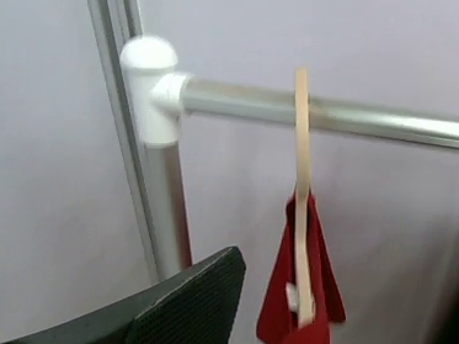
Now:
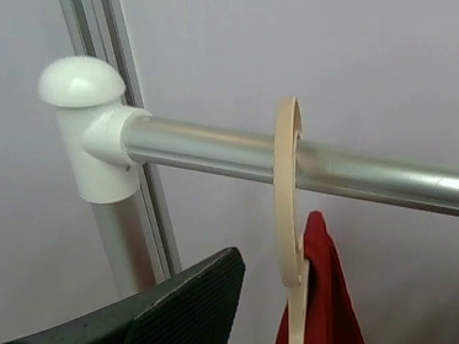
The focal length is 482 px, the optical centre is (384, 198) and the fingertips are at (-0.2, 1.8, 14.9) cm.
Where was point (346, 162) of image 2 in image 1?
[341, 109]
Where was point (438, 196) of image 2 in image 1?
[408, 132]
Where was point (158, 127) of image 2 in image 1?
[206, 86]
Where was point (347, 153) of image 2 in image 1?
[342, 102]
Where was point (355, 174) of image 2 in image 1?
[347, 118]
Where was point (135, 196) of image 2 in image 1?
[178, 144]
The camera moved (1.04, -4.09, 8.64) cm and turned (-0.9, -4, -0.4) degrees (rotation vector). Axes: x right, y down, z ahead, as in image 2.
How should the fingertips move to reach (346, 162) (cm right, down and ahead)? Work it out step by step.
In image 1: (341, 109)
Lens distortion: small
Without the rotation = (341, 109) rotated by (0.9, 4, 0.4) degrees = (375, 101)
Parallax in y = 101 - 162 = -61 px
Pixels from centre = 101 - 198 = -97 px
Depth = (focal length * move down - pixels from centre * move ahead) / parallax = (482 * (-4.09) - (-97) * 8.64) / (-61) = (-1971.38 - (-838.08)) / (-61) = -1133.3 / (-61) = 18.6 cm
Right of the camera = (x - centre x) * depth / focal length = (346 - 384) * 18.6 / 482 = -1.5 cm
Down from the camera = (y - centre y) * depth / focal length = (162 - 198) * 18.6 / 482 = -1.4 cm
Offset = (right, down, depth) - fingertips = (-1.5, -1.4, 18.6) - (-0.2, 1.8, 14.9) = (-1.3, -3.2, 3.7) cm
Would the fingertips close on that exact spot? no
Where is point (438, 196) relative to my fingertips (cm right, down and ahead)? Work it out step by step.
In image 1: (408, 132)
Lens distortion: small
Without the rotation = (408, 132) rotated by (0.9, 4, 0.4) degrees = (442, 124)
Parallax in y = 124 - 196 = -72 px
Pixels from centre = 124 - 198 = -74 px
Depth = (focal length * move down - pixels from centre * move ahead) / parallax = (482 * (-4.09) - (-74) * 8.64) / (-72) = (-1971.38 - (-639.36)) / (-72) = -1332.02 / (-72) = 18.5 cm
Right of the camera = (x - centre x) * depth / focal length = (438 - 384) * 18.5 / 482 = 2.1 cm
Down from the camera = (y - centre y) * depth / focal length = (196 - 198) * 18.5 / 482 = -0.1 cm
Offset = (right, down, depth) - fingertips = (2.1, -0.1, 18.5) - (-0.2, 1.8, 14.9) = (2.3, -1.9, 3.6) cm
Would the fingertips close on that exact spot? no
